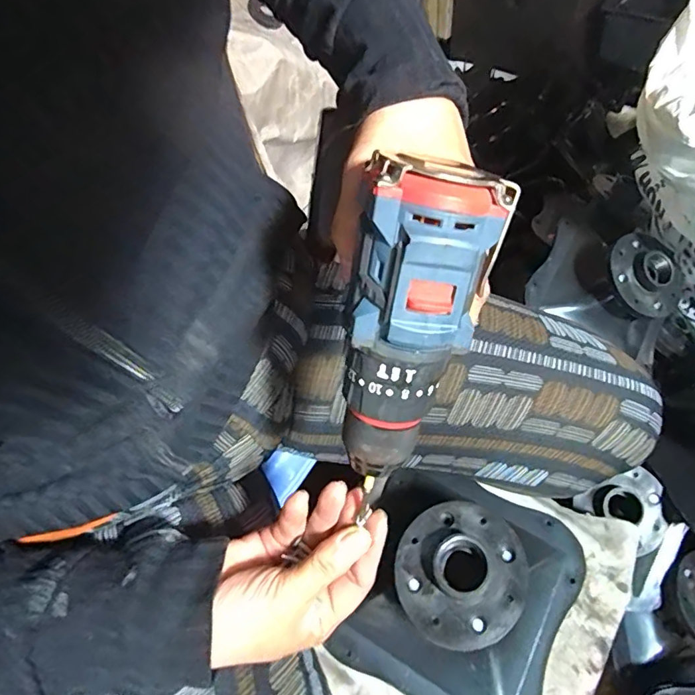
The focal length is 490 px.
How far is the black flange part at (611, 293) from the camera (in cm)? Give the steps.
Opposite edges: (550, 248), (673, 313)
True size ≈ 15.7 cm
Size in the image = √((673 - 550)² + (313 - 248)²) = 139 px
Distance = focal length · true size / size in the image = 490 · 15.7 / 139 = 55.3 cm
